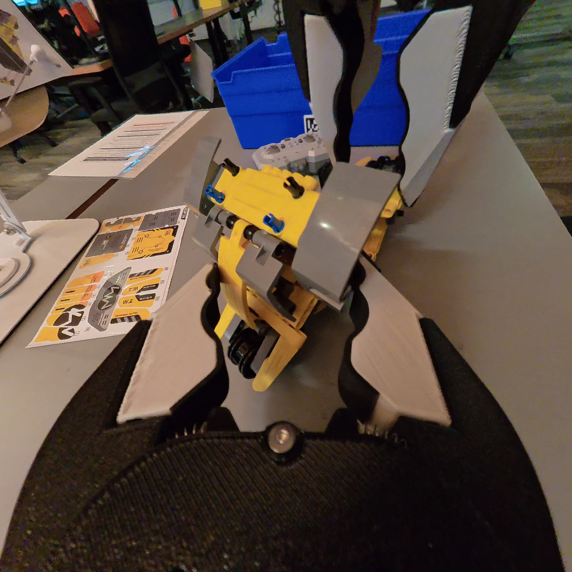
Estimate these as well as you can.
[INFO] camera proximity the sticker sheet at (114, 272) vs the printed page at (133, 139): sticker sheet
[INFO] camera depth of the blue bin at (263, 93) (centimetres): 33
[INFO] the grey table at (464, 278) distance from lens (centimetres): 20
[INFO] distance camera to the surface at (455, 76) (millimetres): 97
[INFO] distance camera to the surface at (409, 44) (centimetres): 10
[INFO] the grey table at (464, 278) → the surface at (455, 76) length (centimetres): 15
